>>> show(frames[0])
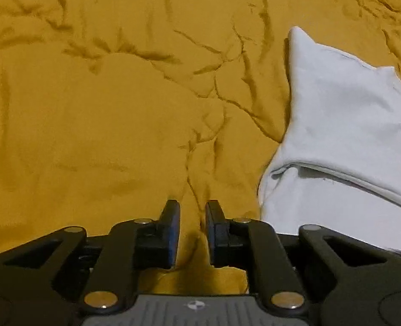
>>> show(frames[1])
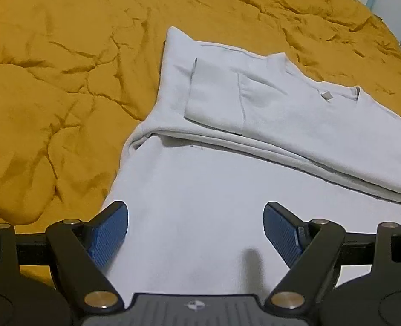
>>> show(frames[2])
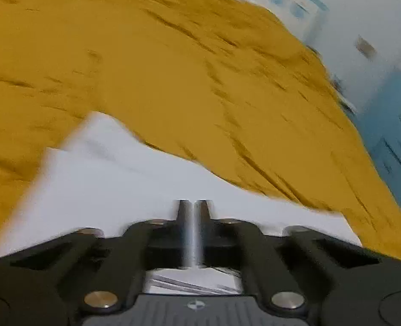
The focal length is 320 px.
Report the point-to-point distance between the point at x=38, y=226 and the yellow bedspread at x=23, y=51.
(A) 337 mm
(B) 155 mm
(A) 337 mm
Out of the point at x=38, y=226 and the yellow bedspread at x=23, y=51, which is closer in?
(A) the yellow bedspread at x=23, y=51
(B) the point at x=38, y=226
(B) the point at x=38, y=226
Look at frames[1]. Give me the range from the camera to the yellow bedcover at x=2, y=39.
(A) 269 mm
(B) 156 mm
(A) 269 mm
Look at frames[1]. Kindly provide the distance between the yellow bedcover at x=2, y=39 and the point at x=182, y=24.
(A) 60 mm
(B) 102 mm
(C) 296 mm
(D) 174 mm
(C) 296 mm
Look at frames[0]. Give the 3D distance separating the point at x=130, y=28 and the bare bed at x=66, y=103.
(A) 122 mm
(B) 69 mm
(A) 122 mm
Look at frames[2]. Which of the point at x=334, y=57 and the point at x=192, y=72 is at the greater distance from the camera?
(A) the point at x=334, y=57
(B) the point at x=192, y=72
(A) the point at x=334, y=57
